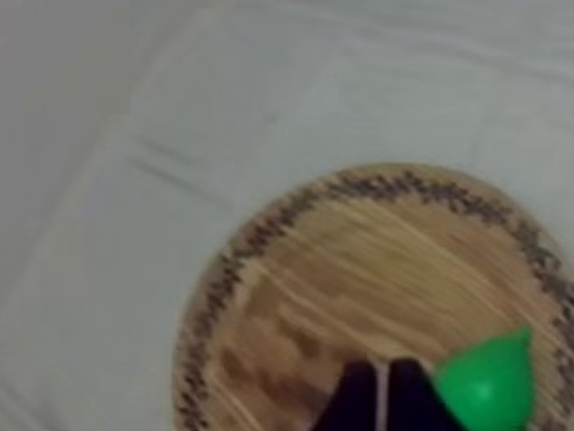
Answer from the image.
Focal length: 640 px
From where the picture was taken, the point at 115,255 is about 635 mm away.
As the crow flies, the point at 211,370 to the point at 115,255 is 179 mm.
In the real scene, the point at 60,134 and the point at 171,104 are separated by 130 mm, point to point.
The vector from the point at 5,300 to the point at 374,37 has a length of 489 mm.
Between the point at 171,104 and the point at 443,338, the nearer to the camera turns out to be the point at 443,338.
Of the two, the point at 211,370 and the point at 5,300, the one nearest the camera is the point at 211,370.
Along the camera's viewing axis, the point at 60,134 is 656 mm out.
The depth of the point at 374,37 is 629 mm.
